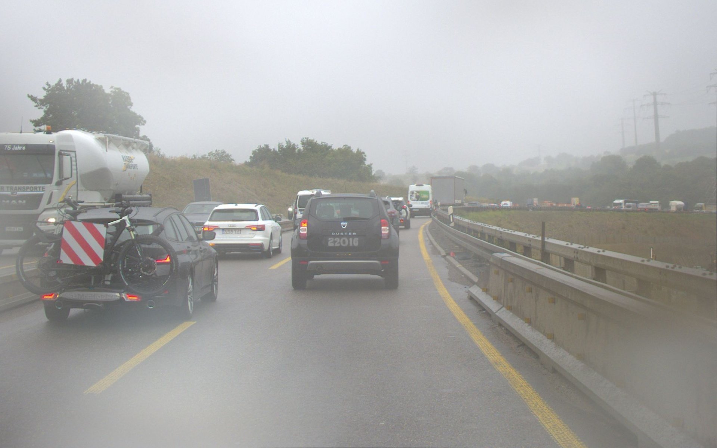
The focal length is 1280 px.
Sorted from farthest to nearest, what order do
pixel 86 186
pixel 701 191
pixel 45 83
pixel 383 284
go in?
pixel 86 186, pixel 383 284, pixel 701 191, pixel 45 83

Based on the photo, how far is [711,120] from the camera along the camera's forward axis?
16.4 meters

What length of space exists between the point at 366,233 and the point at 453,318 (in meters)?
3.93

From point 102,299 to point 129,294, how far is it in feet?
0.99

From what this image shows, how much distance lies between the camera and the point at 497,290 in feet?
56.4

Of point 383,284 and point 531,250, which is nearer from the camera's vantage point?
point 531,250

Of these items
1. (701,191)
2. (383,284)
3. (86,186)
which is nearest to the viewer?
(701,191)

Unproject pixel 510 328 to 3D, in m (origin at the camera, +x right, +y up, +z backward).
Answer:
(1.79, -1.26, -14.87)

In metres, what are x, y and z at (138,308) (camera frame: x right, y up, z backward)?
(-2.44, -0.99, -14.31)

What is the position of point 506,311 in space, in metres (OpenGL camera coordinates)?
(1.96, -1.20, -16.71)

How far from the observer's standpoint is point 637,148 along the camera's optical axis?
16593 mm

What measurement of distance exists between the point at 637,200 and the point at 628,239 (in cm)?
52

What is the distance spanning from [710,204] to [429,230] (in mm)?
3628

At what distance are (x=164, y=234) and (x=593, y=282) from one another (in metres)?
5.76

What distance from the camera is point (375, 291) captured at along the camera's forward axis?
68.0 ft

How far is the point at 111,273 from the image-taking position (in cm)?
1438

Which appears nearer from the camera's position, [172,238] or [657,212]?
[172,238]

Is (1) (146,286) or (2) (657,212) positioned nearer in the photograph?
(1) (146,286)

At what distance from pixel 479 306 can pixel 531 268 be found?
845 mm

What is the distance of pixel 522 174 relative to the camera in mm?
16873

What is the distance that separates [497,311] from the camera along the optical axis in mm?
16938

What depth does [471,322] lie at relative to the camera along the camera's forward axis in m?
16.9

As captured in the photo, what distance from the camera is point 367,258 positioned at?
20.5 meters
